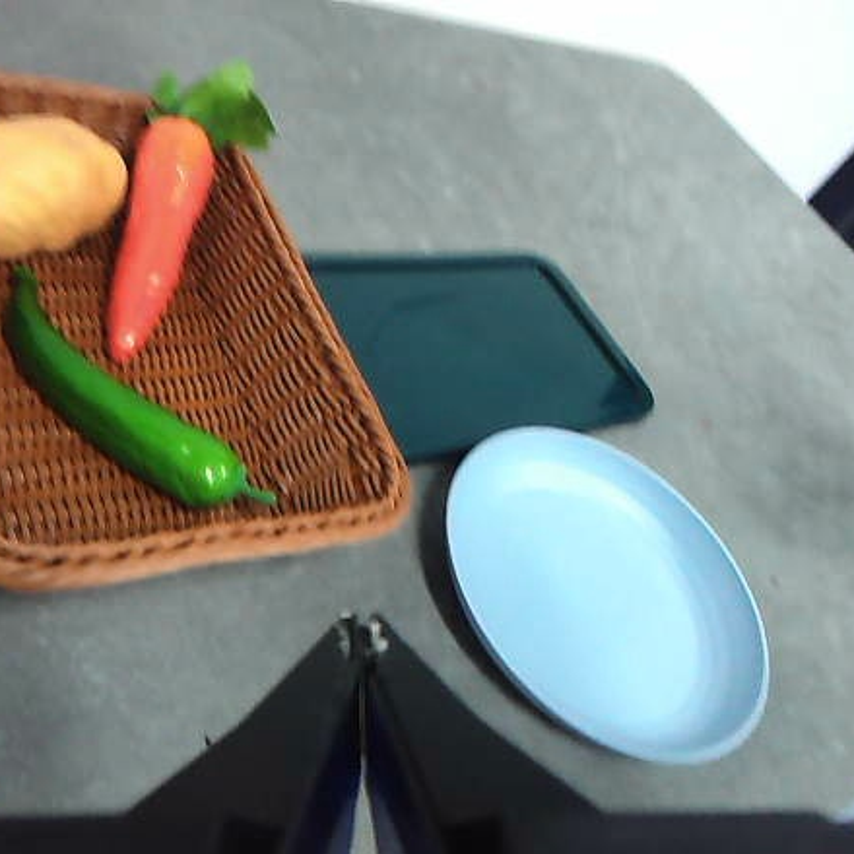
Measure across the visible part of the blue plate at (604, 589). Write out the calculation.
Actual size ≈ 20.1 cm
Opposite edges: (464, 457), (746, 738)
Size in the image = √((746 - 464)² + (738 - 457)²) = 398 px
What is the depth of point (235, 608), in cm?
38.7
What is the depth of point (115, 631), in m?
0.357
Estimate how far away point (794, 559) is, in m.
0.592
